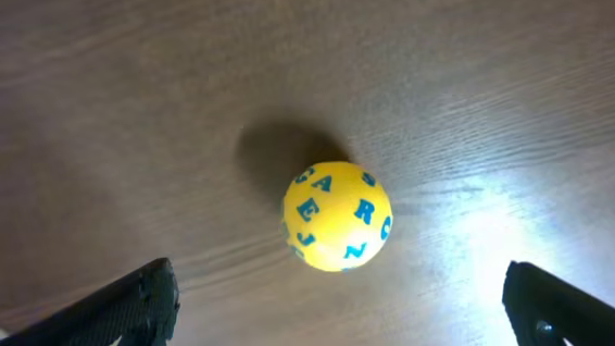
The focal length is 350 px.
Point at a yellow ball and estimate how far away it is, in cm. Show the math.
Pixel: (337, 206)
Edge pixels: (283, 216), (391, 216)
Size in the image = 391 − 283 = 108 px
Physical size ≈ 6.2 cm
Distance = focal length × physical size ÷ size in the image = 350 × 6.2 ÷ 108 = 20.1 cm
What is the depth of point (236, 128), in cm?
22.7
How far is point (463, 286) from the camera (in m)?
0.288
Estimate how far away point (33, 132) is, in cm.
21.2
